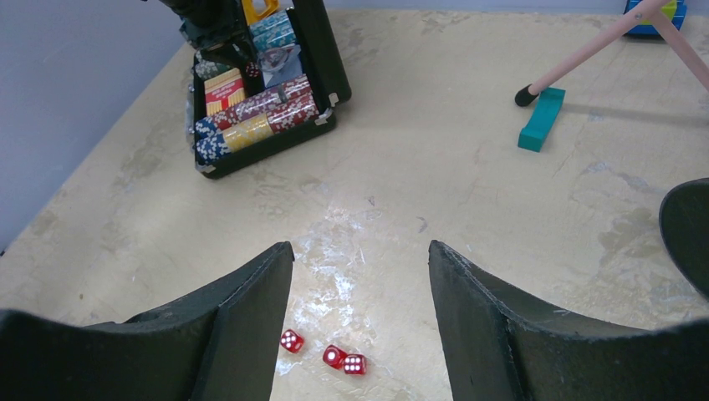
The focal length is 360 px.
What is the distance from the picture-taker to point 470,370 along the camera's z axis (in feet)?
0.309

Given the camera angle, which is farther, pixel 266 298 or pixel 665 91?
pixel 665 91

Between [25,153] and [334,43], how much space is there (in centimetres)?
59.4

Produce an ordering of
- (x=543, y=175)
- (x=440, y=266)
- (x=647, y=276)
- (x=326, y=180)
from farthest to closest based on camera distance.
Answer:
(x=326, y=180) → (x=543, y=175) → (x=647, y=276) → (x=440, y=266)

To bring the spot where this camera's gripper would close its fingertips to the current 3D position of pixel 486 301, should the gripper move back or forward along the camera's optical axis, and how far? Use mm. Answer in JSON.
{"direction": "back", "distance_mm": 63}

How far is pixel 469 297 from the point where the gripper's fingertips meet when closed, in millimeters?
62

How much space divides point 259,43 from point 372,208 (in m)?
0.367

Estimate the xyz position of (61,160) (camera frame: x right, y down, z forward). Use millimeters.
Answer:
(-556, -83, 664)

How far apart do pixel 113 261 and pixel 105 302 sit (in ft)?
0.204

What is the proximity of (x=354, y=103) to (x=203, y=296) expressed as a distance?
47.2 centimetres

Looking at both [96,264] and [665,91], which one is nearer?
[665,91]

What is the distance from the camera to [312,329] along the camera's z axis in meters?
0.380

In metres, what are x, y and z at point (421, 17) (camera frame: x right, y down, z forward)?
(0.098, -0.303, 0.582)

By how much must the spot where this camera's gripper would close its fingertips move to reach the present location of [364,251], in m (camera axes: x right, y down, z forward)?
(0.005, 0.025, 0.259)

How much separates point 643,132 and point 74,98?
0.879 metres

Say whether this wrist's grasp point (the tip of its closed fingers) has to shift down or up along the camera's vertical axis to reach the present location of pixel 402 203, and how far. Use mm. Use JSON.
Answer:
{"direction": "up", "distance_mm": 29}

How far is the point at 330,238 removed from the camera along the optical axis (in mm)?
427

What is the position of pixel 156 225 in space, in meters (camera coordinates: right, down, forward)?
(-0.294, 0.029, 0.518)

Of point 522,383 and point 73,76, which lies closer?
point 522,383

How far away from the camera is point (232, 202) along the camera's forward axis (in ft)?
1.636

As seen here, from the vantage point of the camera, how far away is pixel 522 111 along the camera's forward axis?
44.1cm

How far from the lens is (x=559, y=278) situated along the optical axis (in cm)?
33.7

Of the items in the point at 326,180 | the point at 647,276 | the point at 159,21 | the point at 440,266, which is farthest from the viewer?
the point at 159,21

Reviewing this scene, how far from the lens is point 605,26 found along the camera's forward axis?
18.51 inches

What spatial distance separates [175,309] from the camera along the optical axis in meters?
0.078

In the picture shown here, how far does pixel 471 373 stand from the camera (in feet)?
0.306

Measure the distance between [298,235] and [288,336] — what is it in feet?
0.404
